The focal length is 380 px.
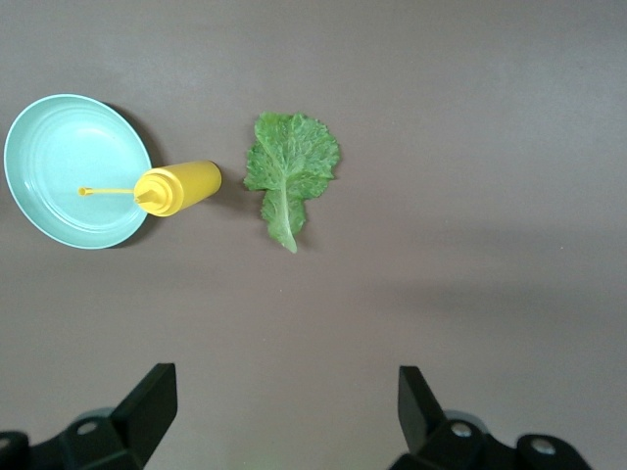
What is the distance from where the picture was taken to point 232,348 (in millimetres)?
565

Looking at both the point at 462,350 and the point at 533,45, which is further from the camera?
the point at 462,350

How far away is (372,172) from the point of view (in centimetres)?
48.7

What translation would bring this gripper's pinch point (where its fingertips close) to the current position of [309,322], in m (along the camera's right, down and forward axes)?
(0.001, 0.064, 0.382)

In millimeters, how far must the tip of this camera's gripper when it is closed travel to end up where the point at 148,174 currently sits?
272

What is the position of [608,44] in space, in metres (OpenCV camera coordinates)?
(0.336, -0.220, 0.432)

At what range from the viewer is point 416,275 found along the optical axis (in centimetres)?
51.7

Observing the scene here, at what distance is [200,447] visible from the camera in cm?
61.7

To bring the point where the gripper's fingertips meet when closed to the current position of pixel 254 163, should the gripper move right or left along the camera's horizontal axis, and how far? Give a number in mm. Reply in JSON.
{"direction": "left", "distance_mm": 69}

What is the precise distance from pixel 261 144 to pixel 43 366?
19.64 inches

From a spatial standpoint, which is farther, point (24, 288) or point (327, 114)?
point (24, 288)

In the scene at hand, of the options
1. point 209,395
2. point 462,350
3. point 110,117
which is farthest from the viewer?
point 209,395

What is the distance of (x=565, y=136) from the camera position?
46.0 centimetres

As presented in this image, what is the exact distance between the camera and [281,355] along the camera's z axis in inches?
22.17

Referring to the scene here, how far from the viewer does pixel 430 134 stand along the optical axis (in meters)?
0.470

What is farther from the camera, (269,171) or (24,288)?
(24,288)

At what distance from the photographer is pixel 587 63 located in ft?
1.437

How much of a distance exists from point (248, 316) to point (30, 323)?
342 mm

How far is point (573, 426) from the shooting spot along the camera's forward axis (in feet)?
1.839

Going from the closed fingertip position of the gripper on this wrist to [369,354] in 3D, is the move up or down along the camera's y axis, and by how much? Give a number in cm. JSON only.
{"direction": "down", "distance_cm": 11.3}

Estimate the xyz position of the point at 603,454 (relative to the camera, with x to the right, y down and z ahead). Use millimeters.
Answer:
(434, 329, 569)

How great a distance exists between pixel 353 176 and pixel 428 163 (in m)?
0.096

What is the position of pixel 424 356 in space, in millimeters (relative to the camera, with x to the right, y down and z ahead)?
(157, 174, 548)

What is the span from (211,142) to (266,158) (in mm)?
77

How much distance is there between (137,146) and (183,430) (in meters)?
0.449

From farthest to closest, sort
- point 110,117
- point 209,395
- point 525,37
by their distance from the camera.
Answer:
point 209,395 → point 110,117 → point 525,37

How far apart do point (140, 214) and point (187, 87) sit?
0.176 metres
